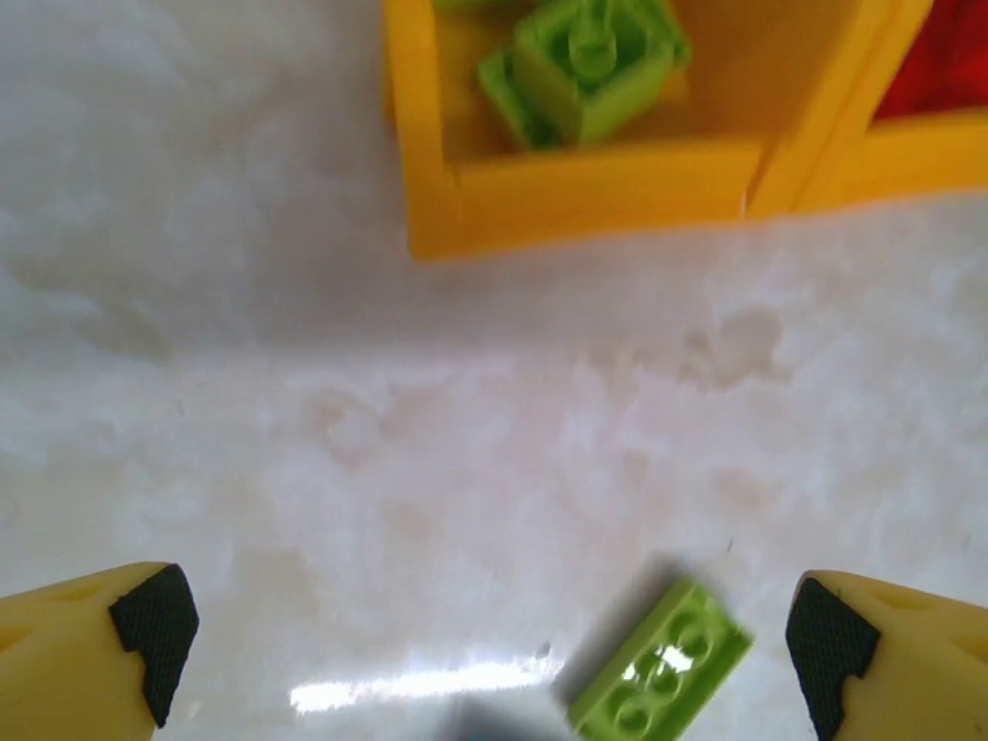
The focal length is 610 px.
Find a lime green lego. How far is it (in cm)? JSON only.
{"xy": [684, 649], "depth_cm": 20.7}
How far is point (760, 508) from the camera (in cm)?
22.4
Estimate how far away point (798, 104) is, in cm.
16.4
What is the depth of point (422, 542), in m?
0.202
